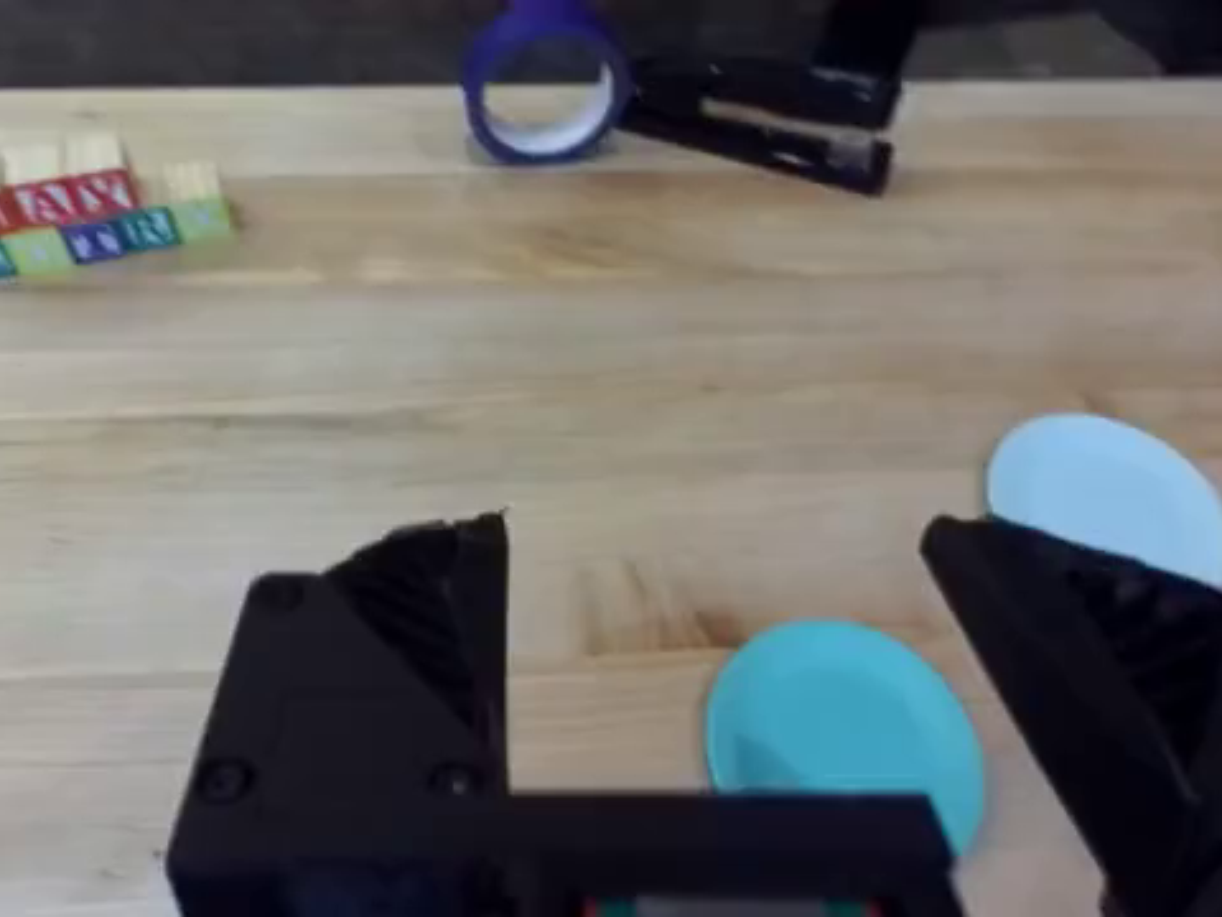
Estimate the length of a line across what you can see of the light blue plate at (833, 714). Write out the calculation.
Actual size ≈ 11.3 cm
Edges: (714, 687), (982, 759)
Size in the image = √((982 - 714)² + (759 - 687)²) = 278 px
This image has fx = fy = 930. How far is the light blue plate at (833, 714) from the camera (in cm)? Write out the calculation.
Depth = focal length · actual size / size in the image = 930 · 11.3 / 278 = 37.8 cm
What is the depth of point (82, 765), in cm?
38.4
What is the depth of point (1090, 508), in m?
0.455
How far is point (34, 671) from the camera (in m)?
0.404
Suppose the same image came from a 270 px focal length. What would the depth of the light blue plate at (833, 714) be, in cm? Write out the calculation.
Depth = focal length · actual size / size in the image = 270 · 11.3 / 278 = 11.0 cm
